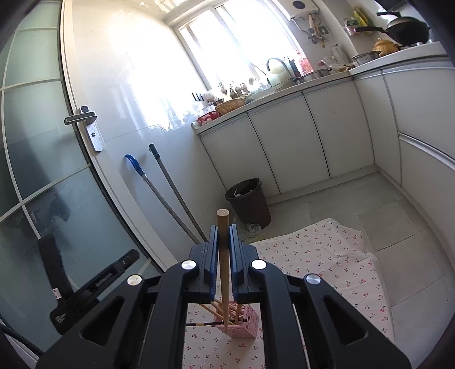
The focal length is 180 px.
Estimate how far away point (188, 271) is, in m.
0.07
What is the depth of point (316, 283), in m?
0.06
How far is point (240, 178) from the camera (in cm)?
131.9
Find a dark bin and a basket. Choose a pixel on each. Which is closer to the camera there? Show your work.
Dark bin: pixel (250, 206), depth ~ 107.4 cm
Basket: pixel (233, 104), depth ~ 118.5 cm
Depths: 107.4 < 118.5
Answer: dark bin
